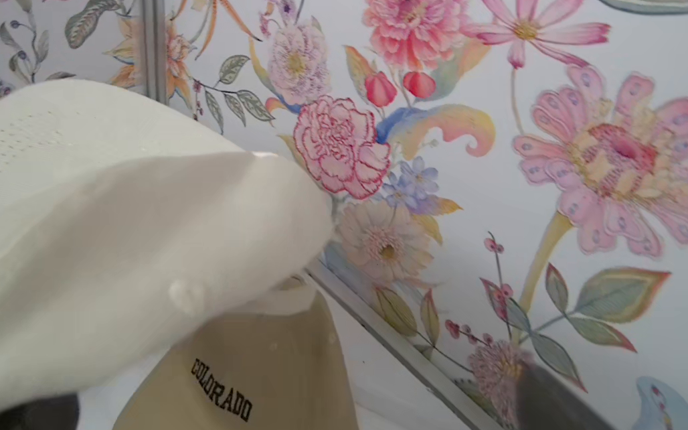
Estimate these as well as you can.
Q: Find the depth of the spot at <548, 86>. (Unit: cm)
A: 40.0 cm
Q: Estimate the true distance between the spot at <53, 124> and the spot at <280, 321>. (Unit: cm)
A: 26.8 cm
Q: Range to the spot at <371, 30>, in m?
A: 0.482 m
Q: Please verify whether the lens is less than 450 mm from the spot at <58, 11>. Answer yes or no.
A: no
